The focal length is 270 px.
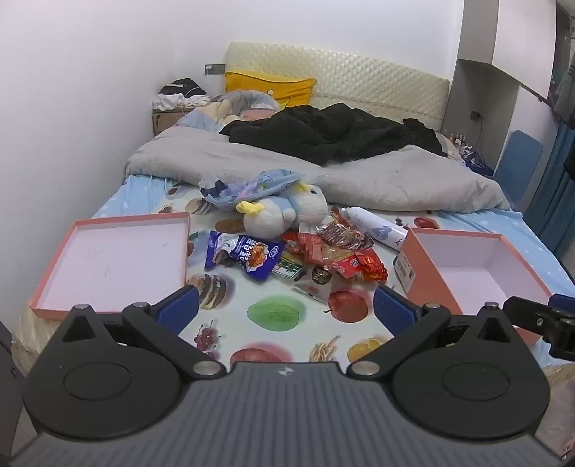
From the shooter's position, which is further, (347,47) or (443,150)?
(347,47)

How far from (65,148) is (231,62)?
1.44 m

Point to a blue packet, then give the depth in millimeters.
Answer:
(243, 256), 564 millimeters

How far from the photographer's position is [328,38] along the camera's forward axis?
5.602 feet

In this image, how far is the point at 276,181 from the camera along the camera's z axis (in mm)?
651

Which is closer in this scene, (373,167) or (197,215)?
(197,215)

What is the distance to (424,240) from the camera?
580 millimetres

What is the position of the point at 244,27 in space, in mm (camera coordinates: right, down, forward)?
(-341, -1558, 1676)

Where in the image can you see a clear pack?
[316, 284]

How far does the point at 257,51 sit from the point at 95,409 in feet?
7.16

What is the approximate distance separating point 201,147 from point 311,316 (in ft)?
2.32

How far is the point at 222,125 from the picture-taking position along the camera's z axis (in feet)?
4.30

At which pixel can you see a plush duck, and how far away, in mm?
(288, 212), 615 mm

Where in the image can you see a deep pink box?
(467, 266)

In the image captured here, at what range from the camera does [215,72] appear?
6.211 ft

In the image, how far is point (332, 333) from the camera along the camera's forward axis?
0.45m

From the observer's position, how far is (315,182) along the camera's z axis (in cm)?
76.9

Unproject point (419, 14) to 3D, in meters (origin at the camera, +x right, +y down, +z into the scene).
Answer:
(1.080, -1.728, 1.489)

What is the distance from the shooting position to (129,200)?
72.6 cm

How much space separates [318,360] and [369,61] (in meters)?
2.08

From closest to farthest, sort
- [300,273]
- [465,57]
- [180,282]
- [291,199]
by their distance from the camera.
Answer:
[180,282]
[300,273]
[291,199]
[465,57]

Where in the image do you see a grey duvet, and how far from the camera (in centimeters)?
(323, 169), 85.3 centimeters

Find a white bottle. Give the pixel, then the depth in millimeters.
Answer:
(377, 228), 678 millimeters
